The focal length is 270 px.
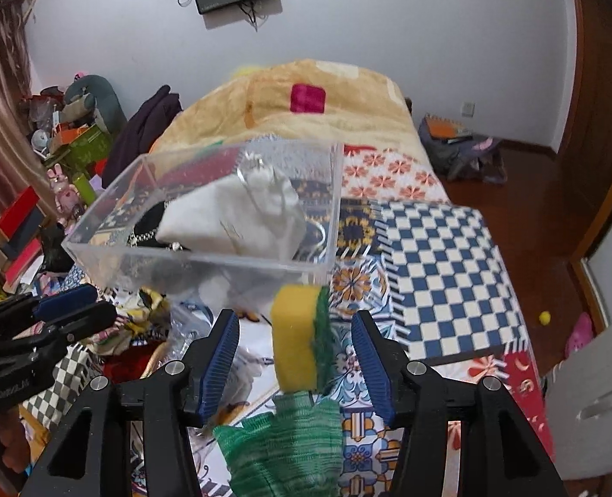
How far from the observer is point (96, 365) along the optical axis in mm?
174

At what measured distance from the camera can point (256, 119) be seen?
1.933 ft

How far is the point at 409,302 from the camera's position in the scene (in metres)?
0.205

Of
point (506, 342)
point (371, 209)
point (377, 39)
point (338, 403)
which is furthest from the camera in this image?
point (377, 39)

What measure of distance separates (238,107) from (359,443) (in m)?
0.700

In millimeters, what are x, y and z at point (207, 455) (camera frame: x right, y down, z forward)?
(-65, 141, 131)

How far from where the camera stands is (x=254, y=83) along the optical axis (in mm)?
593

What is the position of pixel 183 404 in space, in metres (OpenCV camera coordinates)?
(-0.034, 0.044, 0.060)

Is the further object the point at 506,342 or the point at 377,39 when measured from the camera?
the point at 377,39

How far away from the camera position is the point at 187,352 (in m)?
0.081

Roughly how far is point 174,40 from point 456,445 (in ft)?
5.850

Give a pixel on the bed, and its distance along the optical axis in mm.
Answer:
(438,243), 243 mm

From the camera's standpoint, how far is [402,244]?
24.6 cm

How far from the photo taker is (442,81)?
115.0cm

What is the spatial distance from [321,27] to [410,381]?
1.493 meters

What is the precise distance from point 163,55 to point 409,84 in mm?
1417

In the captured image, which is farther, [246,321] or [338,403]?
[246,321]

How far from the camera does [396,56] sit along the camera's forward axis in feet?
3.572
